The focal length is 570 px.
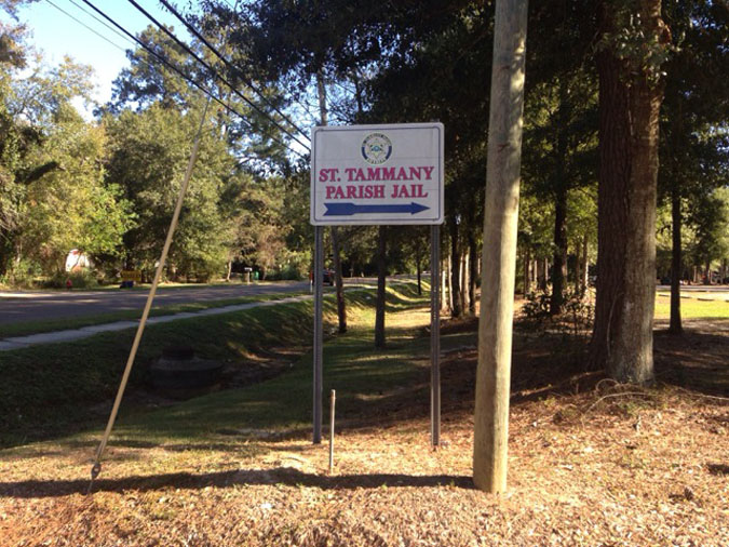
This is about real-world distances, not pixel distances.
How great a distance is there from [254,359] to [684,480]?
1407 cm

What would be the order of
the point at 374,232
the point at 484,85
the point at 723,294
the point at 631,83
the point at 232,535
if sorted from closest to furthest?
the point at 232,535, the point at 631,83, the point at 484,85, the point at 374,232, the point at 723,294

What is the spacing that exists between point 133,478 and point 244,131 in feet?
55.0

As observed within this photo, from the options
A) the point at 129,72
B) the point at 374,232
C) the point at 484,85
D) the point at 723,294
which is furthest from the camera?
the point at 129,72

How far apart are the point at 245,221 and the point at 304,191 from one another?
31619 millimetres

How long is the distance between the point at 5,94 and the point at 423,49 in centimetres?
2679

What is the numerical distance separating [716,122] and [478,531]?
10302mm

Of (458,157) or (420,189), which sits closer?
(420,189)

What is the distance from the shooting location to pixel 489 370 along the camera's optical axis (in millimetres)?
4195

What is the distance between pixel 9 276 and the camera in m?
33.4

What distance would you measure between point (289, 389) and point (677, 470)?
7269 millimetres

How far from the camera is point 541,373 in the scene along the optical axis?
8.12 meters

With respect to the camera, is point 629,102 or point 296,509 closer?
point 296,509

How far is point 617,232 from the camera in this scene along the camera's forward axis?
22.4 ft

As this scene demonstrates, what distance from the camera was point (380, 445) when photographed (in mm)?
5945

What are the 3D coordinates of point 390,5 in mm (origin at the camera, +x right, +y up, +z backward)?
(372, 3837, -8242)

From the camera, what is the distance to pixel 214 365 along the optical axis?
13.1 m

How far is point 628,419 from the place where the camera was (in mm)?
5734

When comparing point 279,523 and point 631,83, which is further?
point 631,83

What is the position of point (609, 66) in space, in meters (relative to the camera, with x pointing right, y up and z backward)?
(3.11, 2.63, -7.29)

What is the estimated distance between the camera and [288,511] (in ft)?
12.6

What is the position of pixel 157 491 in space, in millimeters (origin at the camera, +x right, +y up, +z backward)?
(-1548, -1624, -4285)

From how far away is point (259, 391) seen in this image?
35.2 ft
